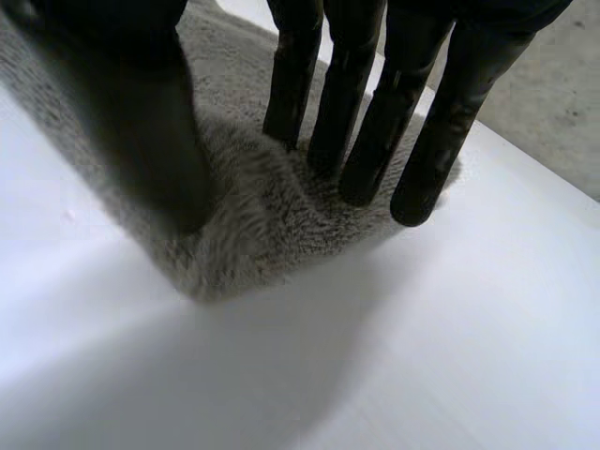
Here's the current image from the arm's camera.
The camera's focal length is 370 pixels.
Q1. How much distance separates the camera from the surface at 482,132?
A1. The depth of the surface at 482,132 is 55.7 centimetres.

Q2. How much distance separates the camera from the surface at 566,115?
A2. The depth of the surface at 566,115 is 52.6 centimetres.

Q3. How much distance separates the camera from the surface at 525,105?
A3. The depth of the surface at 525,105 is 55.5 centimetres.

